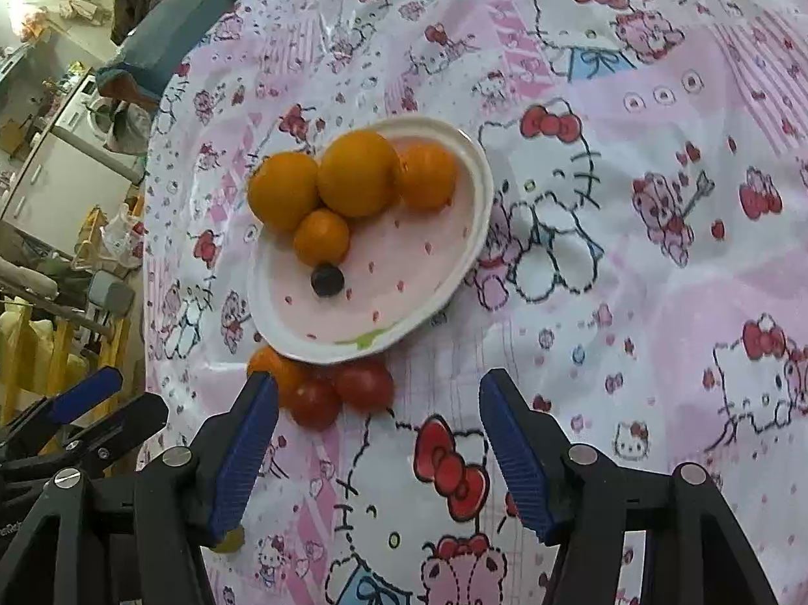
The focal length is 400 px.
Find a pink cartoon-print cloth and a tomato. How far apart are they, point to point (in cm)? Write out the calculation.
Pink cartoon-print cloth: pixel (673, 56), depth ≈ 17.9 cm
Tomato: pixel (362, 381), depth ≈ 21.9 cm
Gap across the image ≈ 28.6 cm
Depth gap = 21.9 − 17.9 = 4.0 cm
Distance = √(gap across the image² + depth gap²) = √(28.6² + 4.0²) = 28.9 cm
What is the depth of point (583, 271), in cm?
18.4
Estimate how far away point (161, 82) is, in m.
0.487
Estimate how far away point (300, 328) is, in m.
0.273
